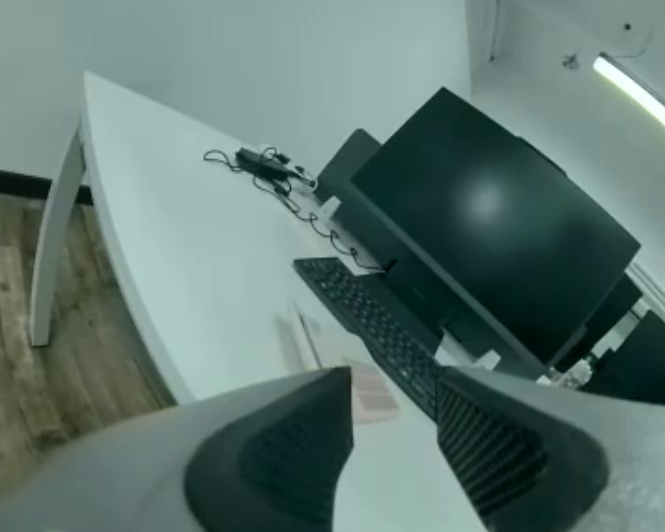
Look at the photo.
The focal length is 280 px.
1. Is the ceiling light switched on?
Yes, it's lit.
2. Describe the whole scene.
A gripper with two dark, ridged fingers is held over a white desk in a tilted view. On the desk are a black monitor, a keyboard, a coiled cable and some smaller items. Pale walls, a wood-look floor and a lit ceiling light are visible around it.
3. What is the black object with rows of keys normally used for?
Typing on a computer
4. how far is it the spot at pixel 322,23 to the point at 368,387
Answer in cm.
147.1 cm
